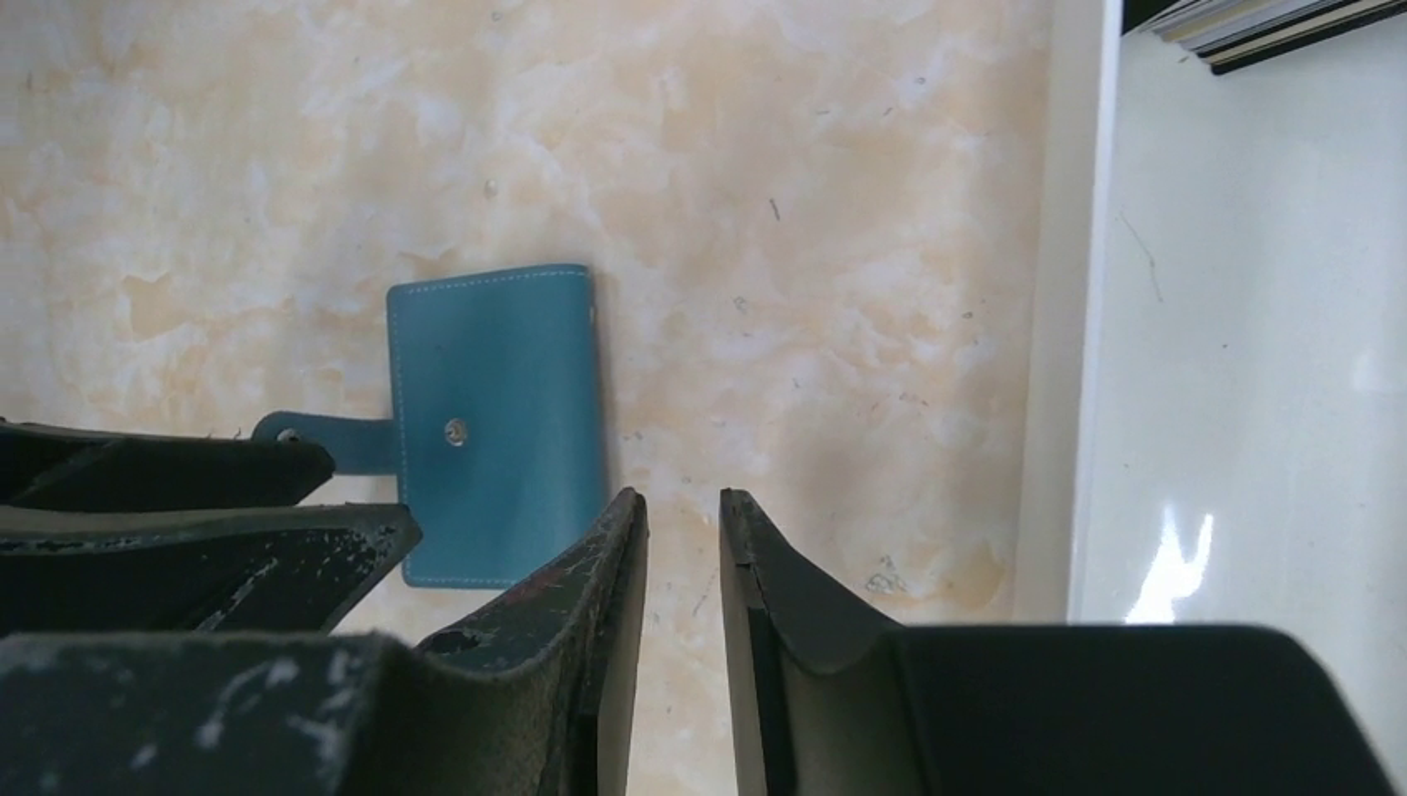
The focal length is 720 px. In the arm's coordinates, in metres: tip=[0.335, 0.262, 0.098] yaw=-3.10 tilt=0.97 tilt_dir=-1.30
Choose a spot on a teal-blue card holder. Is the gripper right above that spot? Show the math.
Teal-blue card holder: at (490, 438)
Where the gripper would land: (770, 483)
Gap right in the image ≈ -0.090 m
Gap up in the image ≈ 0.014 m
Image right, in the arm's axes = (cos(yaw), sin(yaw)) = (cos(-3.10), sin(-3.10)) = (-0.999, -0.042)
Image up, in the arm's axes = (-sin(yaw), cos(yaw)) = (0.042, -0.999)
Move = gap right × image right + gap up × image up = -0.090 × (-0.999, -0.042) + 0.014 × (0.042, -0.999) = (0.090, -0.010) m
New position = tip + move = (0.335, 0.262) + (0.090, -0.010) = (0.425, 0.252) m
Distance to move = √(0.090² + (-0.010)²) = 0.091 m
Lined up (within 0.02 m)? 0.091 ≥ 0.02, so no
